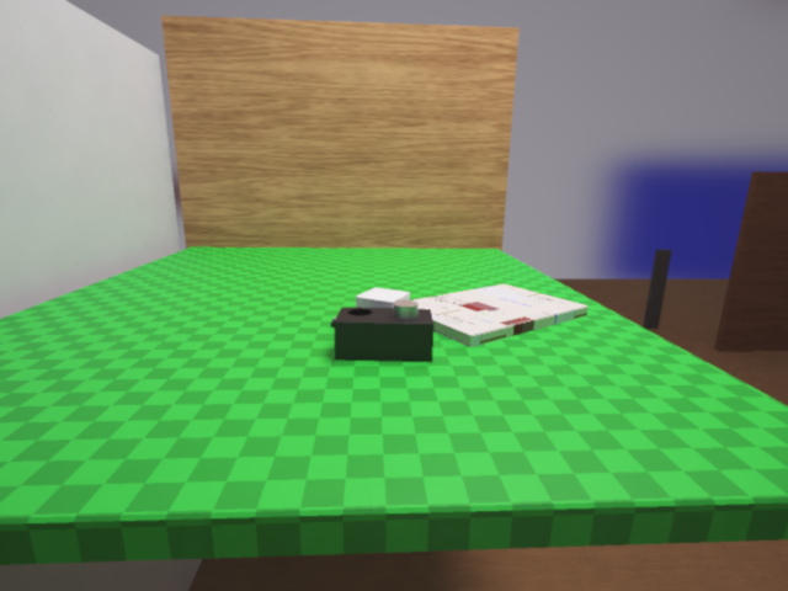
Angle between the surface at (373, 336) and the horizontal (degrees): 90
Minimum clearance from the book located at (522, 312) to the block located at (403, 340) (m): 0.030
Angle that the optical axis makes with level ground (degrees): 15
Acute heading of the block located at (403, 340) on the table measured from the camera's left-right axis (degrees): 1
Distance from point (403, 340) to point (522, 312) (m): 0.202
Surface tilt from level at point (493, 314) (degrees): 0
